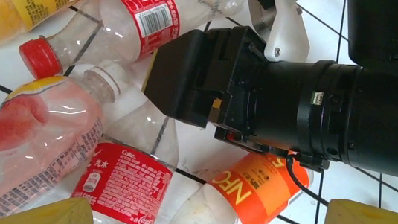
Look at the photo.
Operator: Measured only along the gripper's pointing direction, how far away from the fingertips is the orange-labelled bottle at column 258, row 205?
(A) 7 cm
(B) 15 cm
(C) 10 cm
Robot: (C)
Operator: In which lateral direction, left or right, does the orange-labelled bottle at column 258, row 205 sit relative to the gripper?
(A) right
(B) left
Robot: (A)
